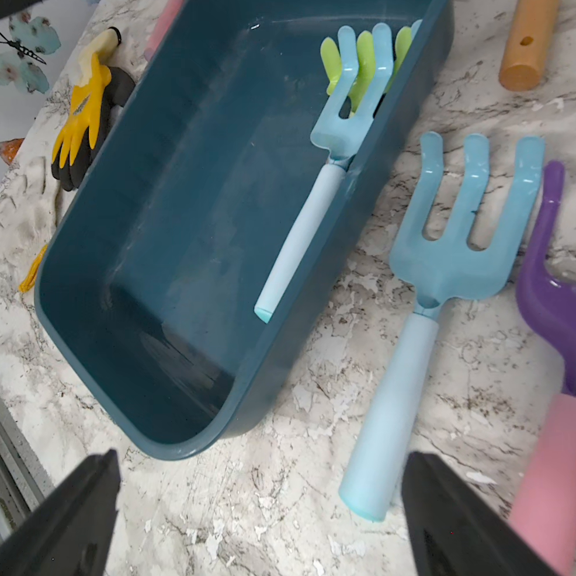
The wooden handle at (x=535, y=26), left of the hand or right of it? Right.
What vertical correction in the tool frame aligns the tool tip with the wooden handle at (x=535, y=26)? Roughly is fine. 98 millimetres up.
How far ahead of your fingertips is the wooden handle at (x=535, y=26), counting only the way the gripper faces? Roughly is fine. 201 millimetres.
